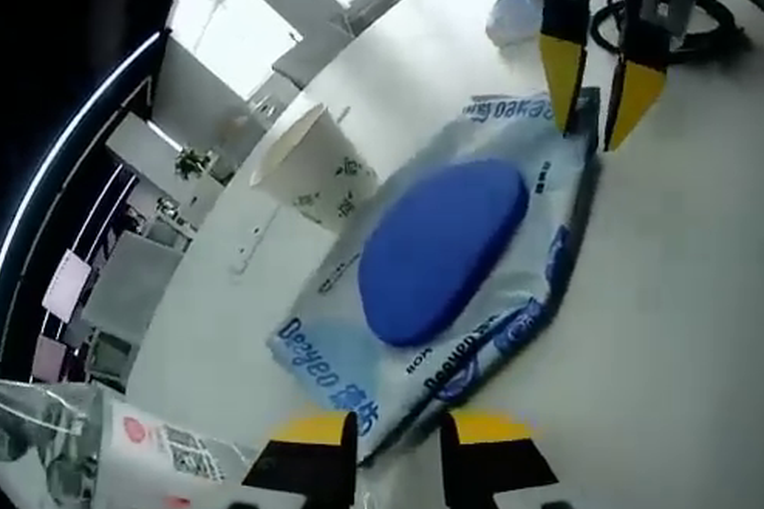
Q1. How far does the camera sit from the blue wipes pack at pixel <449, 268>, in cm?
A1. roughly 14.8 centimetres

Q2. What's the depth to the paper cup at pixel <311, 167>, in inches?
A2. roughly 7.2 inches

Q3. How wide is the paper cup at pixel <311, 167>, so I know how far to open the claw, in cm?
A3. roughly 6.0 centimetres

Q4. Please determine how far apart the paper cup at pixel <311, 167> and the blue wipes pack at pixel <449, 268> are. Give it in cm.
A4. roughly 10.2 centimetres

